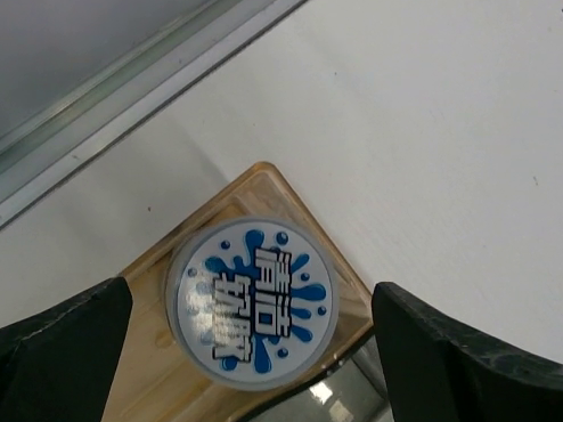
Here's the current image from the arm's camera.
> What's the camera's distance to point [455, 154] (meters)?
About 0.276 meters
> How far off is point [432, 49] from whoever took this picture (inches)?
About 10.9 inches
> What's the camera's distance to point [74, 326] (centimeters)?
About 10.8 centimeters
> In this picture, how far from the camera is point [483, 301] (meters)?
About 0.274 meters
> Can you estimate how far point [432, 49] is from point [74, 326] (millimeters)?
About 254 millimeters
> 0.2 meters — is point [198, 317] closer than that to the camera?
Yep
